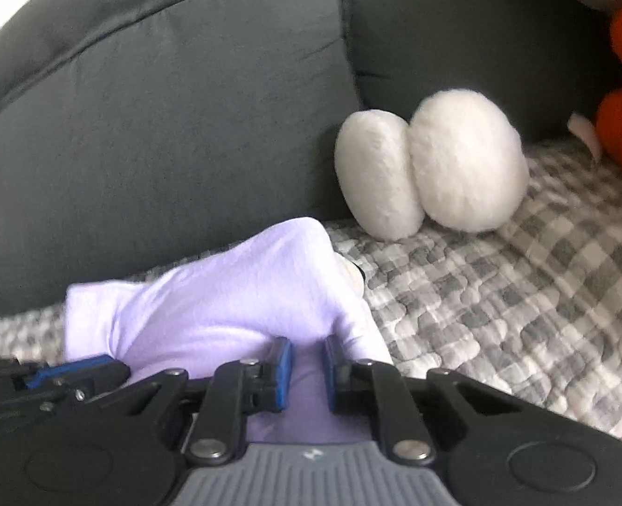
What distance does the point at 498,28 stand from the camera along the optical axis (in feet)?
1.004

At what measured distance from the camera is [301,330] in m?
0.151

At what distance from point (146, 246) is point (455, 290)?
0.286 metres

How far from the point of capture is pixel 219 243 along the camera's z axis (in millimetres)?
331

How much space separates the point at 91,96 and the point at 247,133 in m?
0.184

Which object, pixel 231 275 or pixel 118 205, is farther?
pixel 118 205

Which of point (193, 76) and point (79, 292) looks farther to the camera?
point (193, 76)

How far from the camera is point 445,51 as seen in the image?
12.74 inches

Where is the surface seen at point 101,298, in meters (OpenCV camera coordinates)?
(-0.139, 0.029, 0.199)

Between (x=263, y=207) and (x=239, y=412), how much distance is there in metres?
0.265

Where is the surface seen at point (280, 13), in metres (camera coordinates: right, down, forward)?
(-0.030, -0.243, 0.291)

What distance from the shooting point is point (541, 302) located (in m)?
0.190

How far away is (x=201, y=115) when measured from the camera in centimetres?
29.5

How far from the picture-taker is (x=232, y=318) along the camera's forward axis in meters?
0.164

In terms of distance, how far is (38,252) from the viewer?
0.322 metres

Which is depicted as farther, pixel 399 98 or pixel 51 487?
pixel 399 98

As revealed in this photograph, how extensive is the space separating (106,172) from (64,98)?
12.1cm
